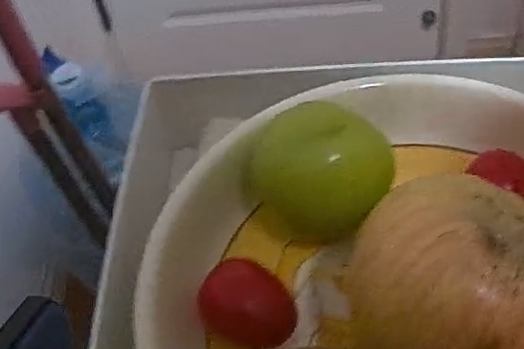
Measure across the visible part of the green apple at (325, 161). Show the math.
True size ≈ 4.6 cm
Edge pixels: (276, 210), (366, 121)
Size in the image = √((366 - 276)² + (210 - 121)²) = 127 px
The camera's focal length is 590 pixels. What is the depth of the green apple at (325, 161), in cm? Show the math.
Depth = focal length × true size / size in the image = 590 × 4.6 / 127 = 21.4 cm
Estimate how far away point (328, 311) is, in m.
0.21
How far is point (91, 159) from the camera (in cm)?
45.5
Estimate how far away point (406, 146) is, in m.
0.26
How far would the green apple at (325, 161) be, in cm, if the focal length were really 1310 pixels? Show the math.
Depth = focal length × true size / size in the image = 1310 × 4.6 / 127 = 47.4 cm
